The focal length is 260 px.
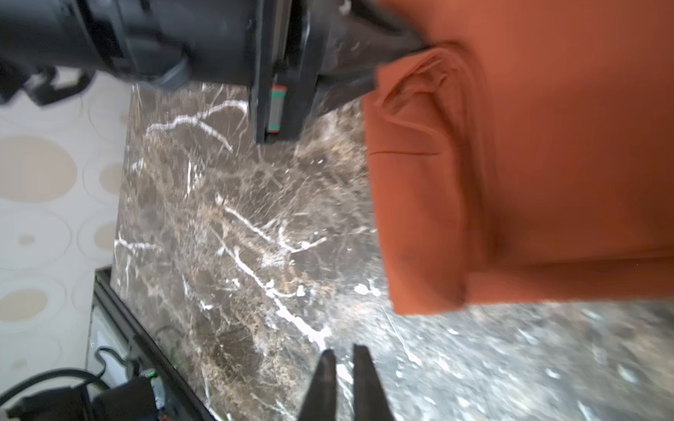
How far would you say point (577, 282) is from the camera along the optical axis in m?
0.124

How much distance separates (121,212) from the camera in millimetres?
471

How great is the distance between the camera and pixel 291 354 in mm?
239

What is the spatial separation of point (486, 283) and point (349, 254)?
98 mm

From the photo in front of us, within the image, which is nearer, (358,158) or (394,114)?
(394,114)

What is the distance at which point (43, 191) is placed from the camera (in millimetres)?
453

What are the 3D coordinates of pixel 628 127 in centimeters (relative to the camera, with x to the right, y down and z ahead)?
(13.5, -3.6, 11.6)

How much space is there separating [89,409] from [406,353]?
382 millimetres

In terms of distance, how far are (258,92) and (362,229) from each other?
115 millimetres

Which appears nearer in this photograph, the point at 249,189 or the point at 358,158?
the point at 358,158

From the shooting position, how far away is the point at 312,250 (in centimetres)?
22.7

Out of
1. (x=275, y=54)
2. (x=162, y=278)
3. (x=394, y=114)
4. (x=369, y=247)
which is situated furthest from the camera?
(x=162, y=278)

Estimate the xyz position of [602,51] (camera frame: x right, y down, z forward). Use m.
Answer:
(0.126, -0.070, 0.119)

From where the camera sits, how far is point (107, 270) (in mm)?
536

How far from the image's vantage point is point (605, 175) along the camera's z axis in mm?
120

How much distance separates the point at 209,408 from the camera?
31.2cm

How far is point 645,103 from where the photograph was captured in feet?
0.370

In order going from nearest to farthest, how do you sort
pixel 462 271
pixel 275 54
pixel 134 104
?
pixel 275 54, pixel 462 271, pixel 134 104

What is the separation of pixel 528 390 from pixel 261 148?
27.0 centimetres

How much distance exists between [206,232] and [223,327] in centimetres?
10.6

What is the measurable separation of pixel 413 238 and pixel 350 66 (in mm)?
93

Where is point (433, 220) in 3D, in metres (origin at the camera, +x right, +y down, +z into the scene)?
(0.056, 0.006, 0.148)

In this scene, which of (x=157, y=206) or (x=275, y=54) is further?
(x=157, y=206)
